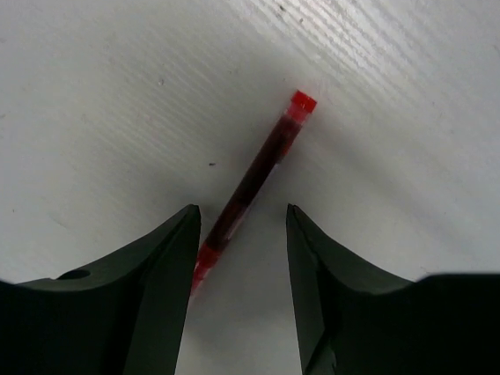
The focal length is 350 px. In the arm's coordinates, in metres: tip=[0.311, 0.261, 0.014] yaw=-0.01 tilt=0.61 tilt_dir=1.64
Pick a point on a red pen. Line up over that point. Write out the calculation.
Red pen: at (279, 141)
Going straight down, the gripper lands at: (242, 213)
Gap right in the picture: about 0.016 m
Gap up in the picture: about 0.032 m
Picture right, in the arm's axes = (cos(yaw), sin(yaw)) = (cos(-0.01), sin(-0.01)) = (1.000, -0.010)
Picture up, in the arm's axes = (-sin(yaw), cos(yaw)) = (0.010, 1.000)
Move = gap right * picture right + gap up * picture up = 0.016 * (1.000, -0.010) + 0.032 * (0.010, 1.000) = (0.016, 0.032) m
Goal = tip + move = (0.311, 0.261) + (0.016, 0.032) = (0.327, 0.293) m
Distance to move = sqrt(0.016^2 + 0.032^2) = 0.036 m
Lined up already (within 0.02 m)? 0.036 >= 0.02, so no
